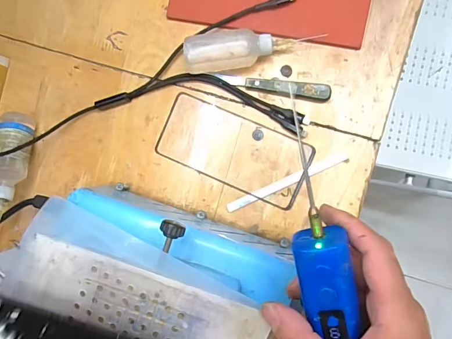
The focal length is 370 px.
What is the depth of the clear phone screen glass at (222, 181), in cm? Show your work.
Edge pixels: (166, 120), (302, 185)
Real size ≈ 15.6 cm
Size in pixels = √((302 − 166)² + (185 − 120)²) = 151 px
Distance = focal length × real size ÷ size in pixels = 370 × 15.6 ÷ 151 = 38.2 cm
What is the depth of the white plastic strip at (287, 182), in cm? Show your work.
Edge pixels: (227, 209), (345, 154)
Real size ≈ 13.3 cm
Size in pixels = √((345 − 227)² + (209 − 154)²) = 130 px
Distance = focal length × real size ÷ size in pixels = 370 × 13.3 ÷ 130 = 37.9 cm
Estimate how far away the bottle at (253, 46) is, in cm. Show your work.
Edge pixels: (183, 58), (326, 35)
Real size ≈ 14.2 cm
Size in pixels = √((326 − 183)² + (58 − 35)²) = 145 px
Distance = focal length × real size ÷ size in pixels = 370 × 14.2 ÷ 145 = 36.2 cm
